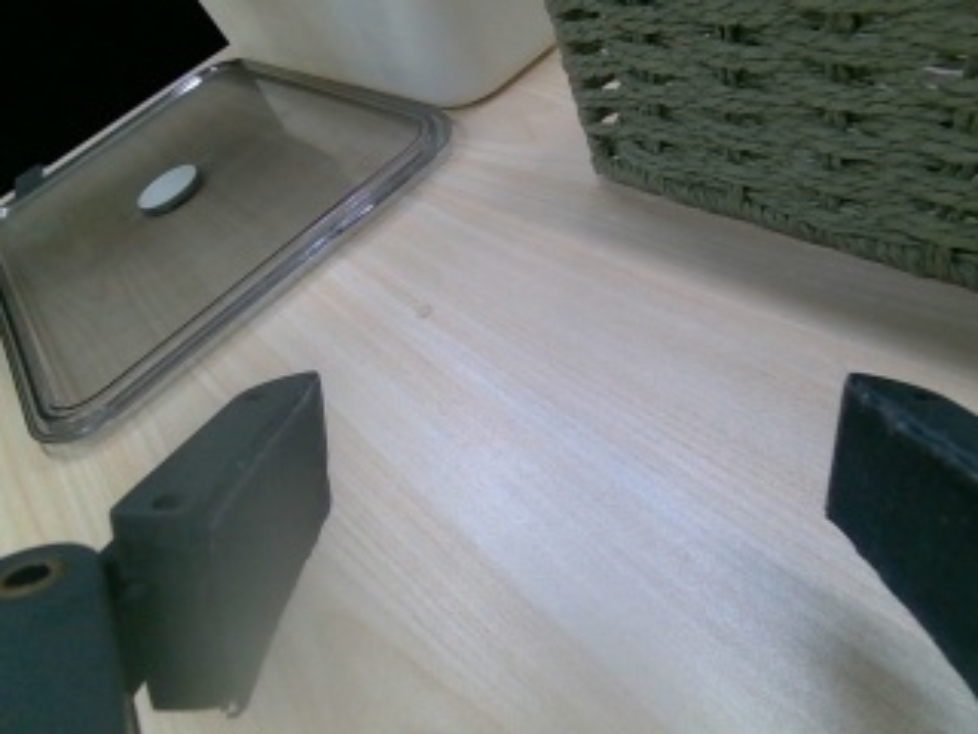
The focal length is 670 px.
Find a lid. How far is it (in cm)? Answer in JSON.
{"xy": [175, 221], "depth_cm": 32.8}
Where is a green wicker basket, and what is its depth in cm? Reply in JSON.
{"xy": [930, 133], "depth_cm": 13.6}
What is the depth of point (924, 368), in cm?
14.6
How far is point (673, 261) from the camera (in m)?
0.194
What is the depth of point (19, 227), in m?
0.401
